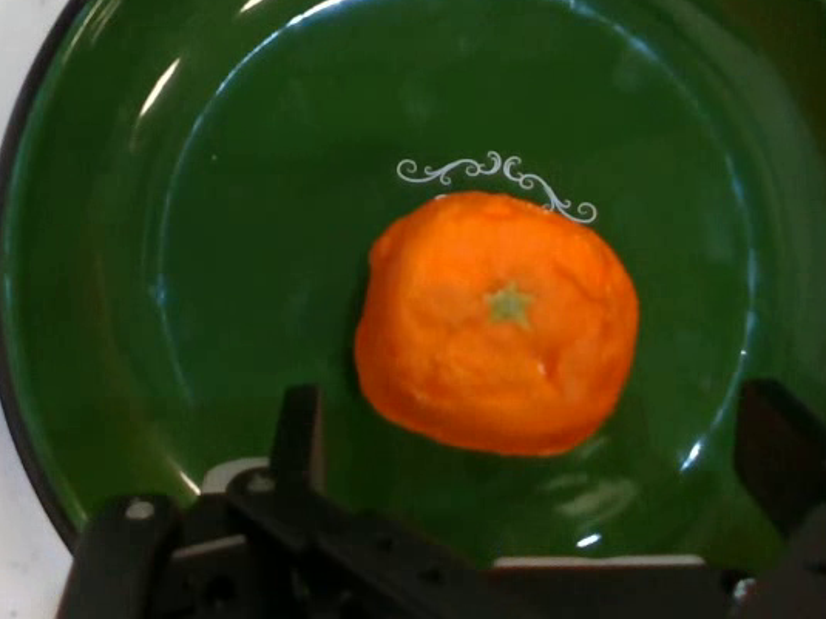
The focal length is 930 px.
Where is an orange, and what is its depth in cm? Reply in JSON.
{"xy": [497, 332], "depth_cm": 19.6}
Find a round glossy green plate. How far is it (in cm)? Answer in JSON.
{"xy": [295, 59], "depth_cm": 25.1}
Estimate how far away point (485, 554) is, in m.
0.234
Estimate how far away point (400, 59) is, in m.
0.252
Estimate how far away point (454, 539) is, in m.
0.234
